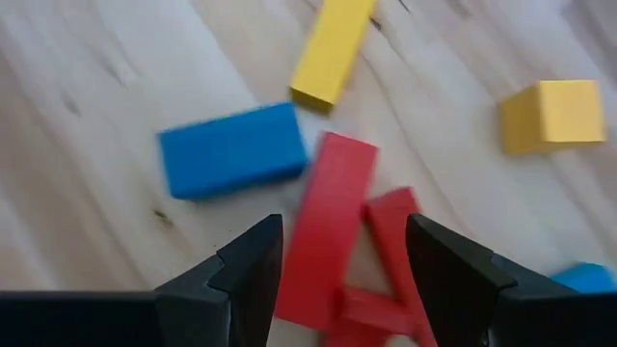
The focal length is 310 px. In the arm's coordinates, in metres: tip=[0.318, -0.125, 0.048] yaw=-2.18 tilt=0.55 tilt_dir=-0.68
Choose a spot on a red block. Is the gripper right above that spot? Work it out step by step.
Red block: pixel (329, 221)
Where the gripper would land: (332, 230)
Offset right in the picture ≈ -0.002 m
Offset up in the picture ≈ 0.005 m
Picture right, in the arm's axes = (cos(yaw), sin(yaw)) = (cos(-2.18), sin(-2.18)) = (-0.572, -0.820)
Picture up, in the arm's axes = (-sin(yaw), cos(yaw)) = (0.820, -0.572)
Move = offset right × picture right + offset up × picture up = -0.002 × (-0.572, -0.820) + 0.005 × (0.820, -0.572) = (0.005, -0.001) m
Target = tip + move = (0.318, -0.125) + (0.005, -0.001) = (0.323, -0.126) m
Length of the move = √(0.005² + (-0.001)²) = 0.005 m
Lined up (within 0.02 m)? 0.005 < 0.02, so yes
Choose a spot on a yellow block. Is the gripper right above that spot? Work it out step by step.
Yellow block: pixel (331, 49)
Where the gripper would land: (332, 230)
Offset right in the picture ≈ -0.001 m
Offset up in the picture ≈ 0.090 m
Picture right, in the arm's axes = (cos(yaw), sin(yaw)) = (cos(-2.18), sin(-2.18)) = (-0.572, -0.820)
Picture up, in the arm's axes = (-sin(yaw), cos(yaw)) = (0.820, -0.572)
Move = offset right × picture right + offset up × picture up = -0.001 × (-0.572, -0.820) + 0.090 × (0.820, -0.572) = (0.074, -0.051) m
Target = tip + move = (0.318, -0.125) + (0.074, -0.051) = (0.392, -0.176) m
Length of the move = √(0.074² + (-0.051)²) = 0.090 m
Lined up (within 0.02 m)? 0.090 ≥ 0.02, so no
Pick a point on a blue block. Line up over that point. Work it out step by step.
Blue block: pixel (236, 152)
Where the gripper would land: (332, 230)
Offset right in the picture ≈ -0.042 m
Offset up in the picture ≈ 0.033 m
Picture right, in the arm's axes = (cos(yaw), sin(yaw)) = (cos(-2.18), sin(-2.18)) = (-0.572, -0.820)
Picture up, in the arm's axes = (-sin(yaw), cos(yaw)) = (0.820, -0.572)
Move = offset right × picture right + offset up × picture up = -0.042 × (-0.572, -0.820) + 0.033 × (0.820, -0.572) = (0.051, 0.016) m
Target = tip + move = (0.318, -0.125) + (0.051, 0.016) = (0.369, -0.109) m
Length of the move = √(0.051² + 0.016²) = 0.053 m
Lined up to begin with (within 0.02 m)? 0.053 ≥ 0.02, so no
